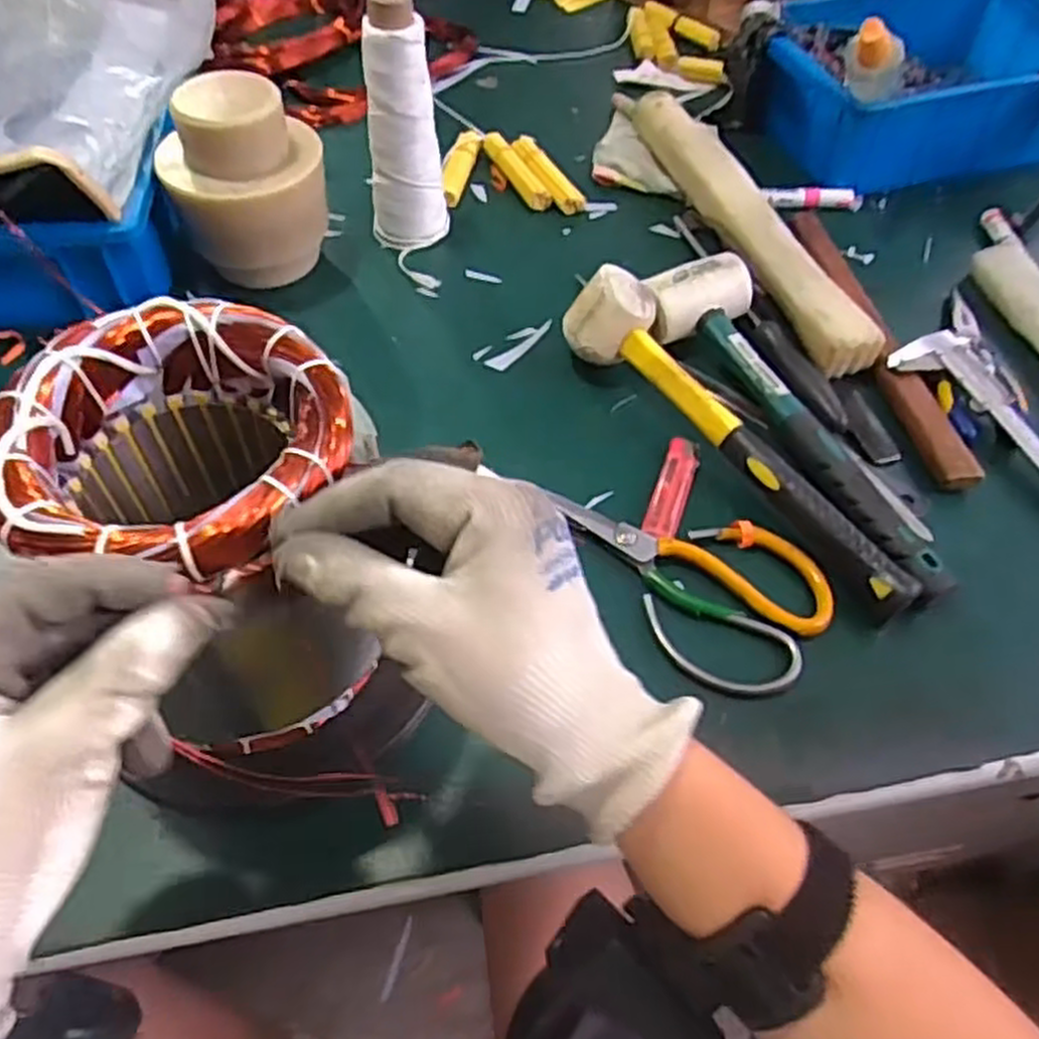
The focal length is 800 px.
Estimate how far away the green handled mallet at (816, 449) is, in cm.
50.5
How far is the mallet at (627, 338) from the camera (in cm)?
49.1
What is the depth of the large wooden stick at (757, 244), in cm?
62.9
